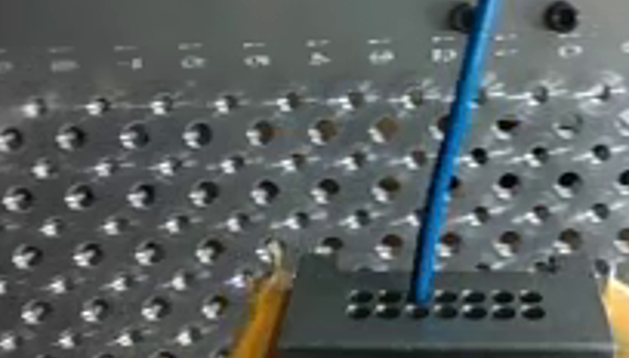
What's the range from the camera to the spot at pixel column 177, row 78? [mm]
303 mm
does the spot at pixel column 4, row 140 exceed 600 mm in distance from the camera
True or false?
False
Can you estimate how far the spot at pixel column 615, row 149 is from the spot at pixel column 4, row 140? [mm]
197 mm
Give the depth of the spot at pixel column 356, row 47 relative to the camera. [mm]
294 mm
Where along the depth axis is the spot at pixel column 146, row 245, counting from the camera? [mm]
320 mm
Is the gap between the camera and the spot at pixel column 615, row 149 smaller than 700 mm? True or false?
True
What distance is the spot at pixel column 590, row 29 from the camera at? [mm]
284 mm
